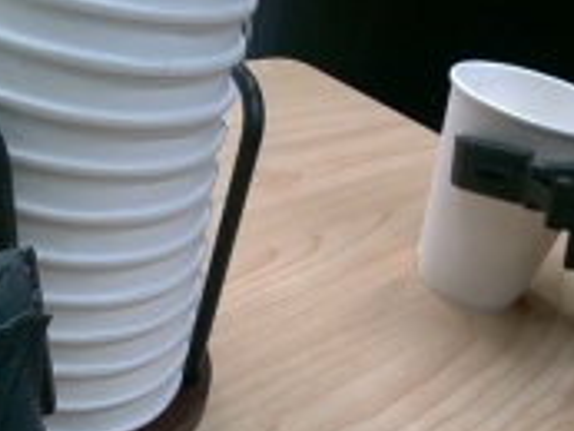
> Range to the surface at 101,280?
8.1 inches
> i need the depth for the surface at 243,160
9.1 inches
> Need to know the nearer one: the surface at 180,58 or the surface at 277,293.
the surface at 180,58
> Estimate the distance between the camera and the surface at 253,346.
12.4 inches
> Could you check if the surface at 396,293 is closer to the camera than 20 inches?
yes
